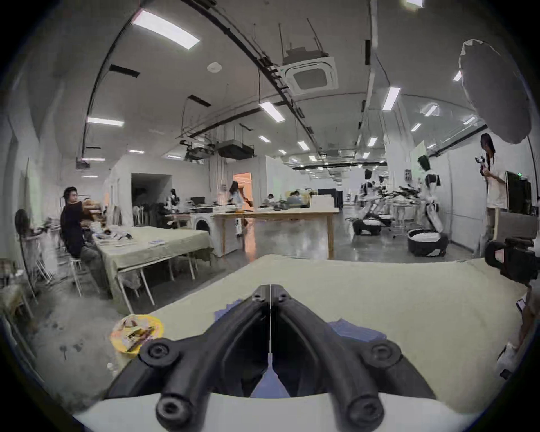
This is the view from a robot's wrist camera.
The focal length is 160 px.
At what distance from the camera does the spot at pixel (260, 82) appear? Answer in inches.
Approximately 171.9 inches
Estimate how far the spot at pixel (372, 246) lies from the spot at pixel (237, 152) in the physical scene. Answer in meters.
Approximately 6.319 meters
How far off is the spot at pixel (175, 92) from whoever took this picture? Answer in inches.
Approximately 159.3 inches
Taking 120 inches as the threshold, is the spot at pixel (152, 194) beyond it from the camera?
Yes
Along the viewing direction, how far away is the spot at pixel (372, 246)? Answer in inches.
Approximately 100.1 inches
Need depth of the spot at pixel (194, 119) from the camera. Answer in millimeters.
Approximately 6189 millimeters
